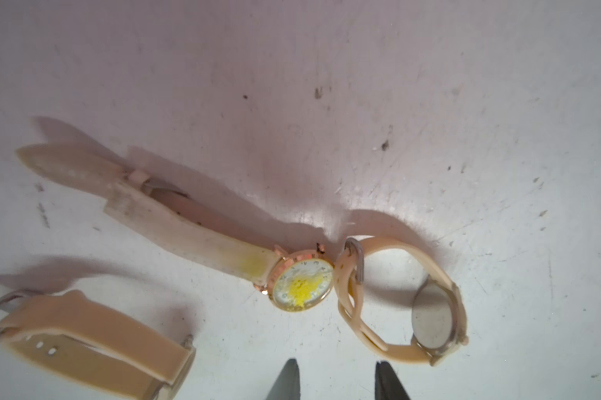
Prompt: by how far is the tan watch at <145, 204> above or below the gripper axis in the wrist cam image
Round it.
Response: Go 6 cm up.

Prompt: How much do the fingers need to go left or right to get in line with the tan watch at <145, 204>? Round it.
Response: My estimate is 6 cm to the left.

